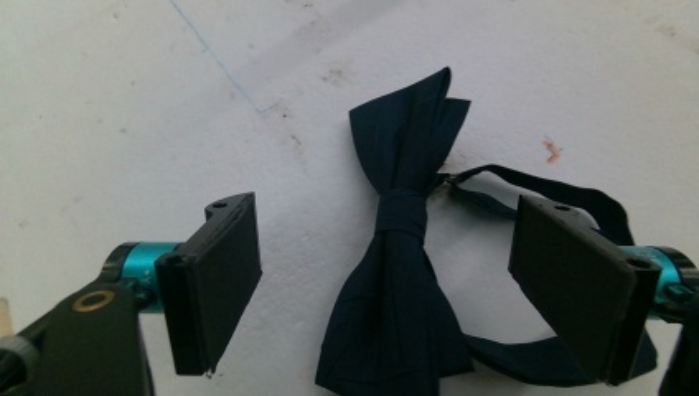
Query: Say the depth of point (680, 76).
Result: 17 centimetres
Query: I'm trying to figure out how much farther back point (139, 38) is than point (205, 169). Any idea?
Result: 4 centimetres
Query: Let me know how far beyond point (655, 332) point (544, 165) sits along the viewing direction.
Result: 4 centimetres
